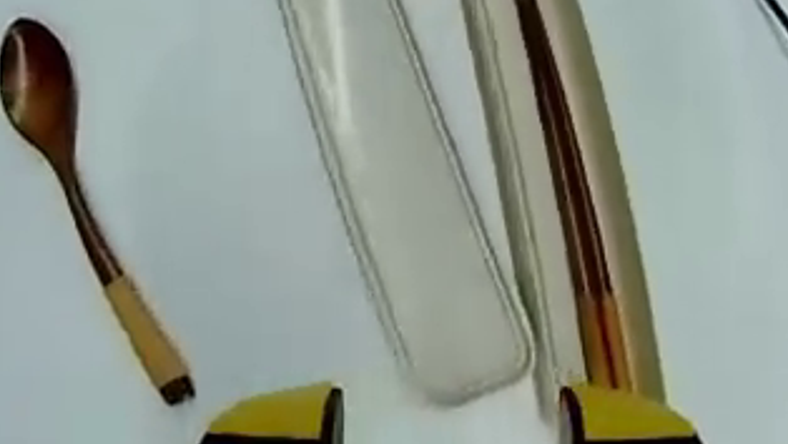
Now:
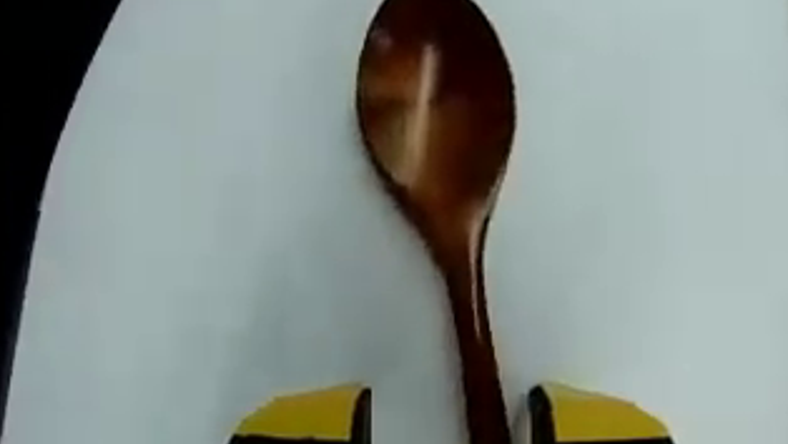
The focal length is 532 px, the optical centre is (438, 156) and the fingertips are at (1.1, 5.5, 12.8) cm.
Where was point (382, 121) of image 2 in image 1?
[12, 105]
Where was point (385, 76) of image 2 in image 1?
[7, 80]
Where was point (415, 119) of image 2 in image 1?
[21, 99]
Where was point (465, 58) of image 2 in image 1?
[43, 58]
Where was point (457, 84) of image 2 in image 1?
[48, 72]
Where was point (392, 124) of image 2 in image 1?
[19, 106]
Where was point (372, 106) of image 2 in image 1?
[6, 98]
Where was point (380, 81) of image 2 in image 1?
[6, 84]
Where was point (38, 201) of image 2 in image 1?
out of view
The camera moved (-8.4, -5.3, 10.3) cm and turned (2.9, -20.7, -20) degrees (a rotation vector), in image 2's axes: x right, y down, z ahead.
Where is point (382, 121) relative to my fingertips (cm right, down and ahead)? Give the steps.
In image 1: (12, 105)
Lens distortion: too large to triangulate
Depth ≈ 13.4 cm
Right of the camera = (x - centre x) · depth / focal length = (382 - 438) · 13.4 / 532 = -1.4 cm
Down from the camera = (y - centre y) · depth / focal length = (121 - 156) · 13.4 / 532 = -0.9 cm
Offset = (right, down, depth) - fingertips = (-1.4, -0.9, 13.4) - (1.1, 5.5, 12.8) = (-2.5, -6.4, 0.6) cm
Is that point where the fingertips would close? no
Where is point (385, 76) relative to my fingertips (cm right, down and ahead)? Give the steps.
In image 1: (7, 80)
Lens distortion: too large to triangulate
Depth ≈ 13.5 cm
Right of the camera = (x - centre x) · depth / focal length = (385 - 438) · 13.5 / 532 = -1.3 cm
Down from the camera = (y - centre y) · depth / focal length = (76 - 156) · 13.5 / 532 = -2.0 cm
Offset = (right, down, depth) - fingertips = (-1.3, -2.0, 13.5) - (1.1, 5.5, 12.8) = (-2.4, -7.5, 0.7) cm
Is that point where the fingertips would close? no
